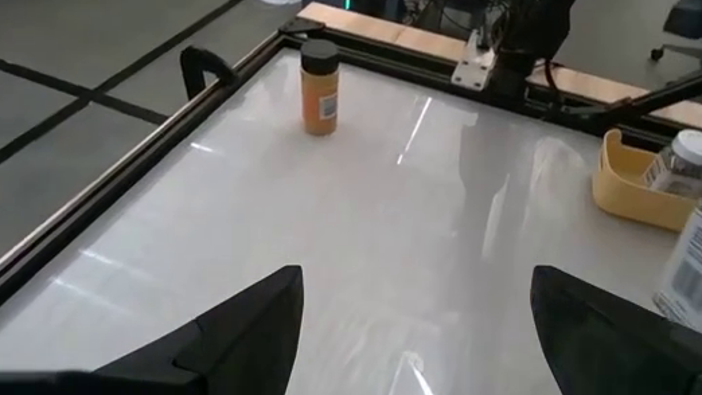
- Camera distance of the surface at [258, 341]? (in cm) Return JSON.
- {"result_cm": 7.7}
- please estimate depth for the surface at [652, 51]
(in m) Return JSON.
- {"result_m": 2.548}
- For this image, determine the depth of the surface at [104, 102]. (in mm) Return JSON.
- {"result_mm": 2084}
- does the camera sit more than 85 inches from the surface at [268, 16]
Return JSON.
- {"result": true}
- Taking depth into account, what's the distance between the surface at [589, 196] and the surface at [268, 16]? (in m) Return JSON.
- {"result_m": 2.602}
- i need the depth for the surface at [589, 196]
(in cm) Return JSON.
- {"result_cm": 53.2}
